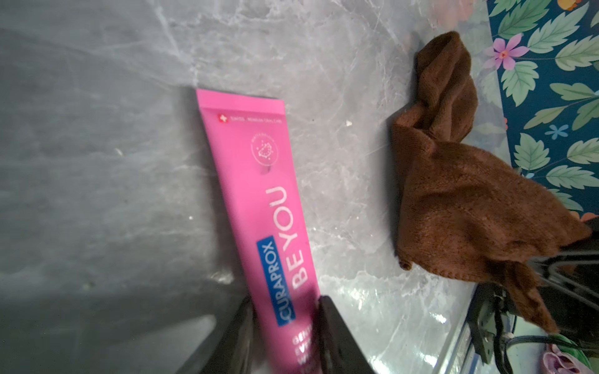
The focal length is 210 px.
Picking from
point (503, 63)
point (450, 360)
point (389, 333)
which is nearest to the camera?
point (389, 333)

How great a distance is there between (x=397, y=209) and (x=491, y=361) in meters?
0.294

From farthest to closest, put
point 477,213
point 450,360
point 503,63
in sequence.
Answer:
1. point 503,63
2. point 450,360
3. point 477,213

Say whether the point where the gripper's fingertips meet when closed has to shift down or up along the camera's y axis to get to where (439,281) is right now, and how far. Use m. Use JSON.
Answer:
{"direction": "down", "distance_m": 0.038}

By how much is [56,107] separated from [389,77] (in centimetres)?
19.9

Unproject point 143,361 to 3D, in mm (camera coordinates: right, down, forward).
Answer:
(-52, 58, 74)

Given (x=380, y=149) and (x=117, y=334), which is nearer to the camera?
(x=117, y=334)

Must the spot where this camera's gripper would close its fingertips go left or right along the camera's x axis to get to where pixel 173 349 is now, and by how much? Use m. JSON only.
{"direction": "left", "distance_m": 0.045}

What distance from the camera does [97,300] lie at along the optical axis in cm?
6.8

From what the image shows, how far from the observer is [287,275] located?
8.2 cm

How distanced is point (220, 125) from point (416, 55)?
21.5 centimetres

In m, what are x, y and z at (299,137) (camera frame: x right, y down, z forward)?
(0.004, -0.026, 0.117)

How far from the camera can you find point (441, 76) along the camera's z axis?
18.3cm

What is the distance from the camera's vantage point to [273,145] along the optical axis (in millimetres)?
92

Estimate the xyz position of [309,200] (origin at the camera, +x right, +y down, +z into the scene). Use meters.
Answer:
(0.011, 0.007, 0.119)

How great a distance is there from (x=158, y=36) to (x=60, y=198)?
2.52 inches

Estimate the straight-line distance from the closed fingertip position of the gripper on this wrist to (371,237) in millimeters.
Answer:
81

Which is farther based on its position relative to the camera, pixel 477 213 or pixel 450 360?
pixel 450 360

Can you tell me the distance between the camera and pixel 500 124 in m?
0.388

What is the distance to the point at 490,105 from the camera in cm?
35.4

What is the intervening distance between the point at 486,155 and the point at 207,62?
17.7 centimetres

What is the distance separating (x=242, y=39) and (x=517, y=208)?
0.584 ft

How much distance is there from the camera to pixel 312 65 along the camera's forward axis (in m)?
0.125

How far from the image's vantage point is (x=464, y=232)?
13.8cm

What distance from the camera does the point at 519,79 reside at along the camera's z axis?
1.385 ft

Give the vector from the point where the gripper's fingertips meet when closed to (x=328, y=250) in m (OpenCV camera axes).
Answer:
(0.023, -0.015, 0.031)

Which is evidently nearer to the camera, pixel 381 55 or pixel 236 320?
pixel 236 320
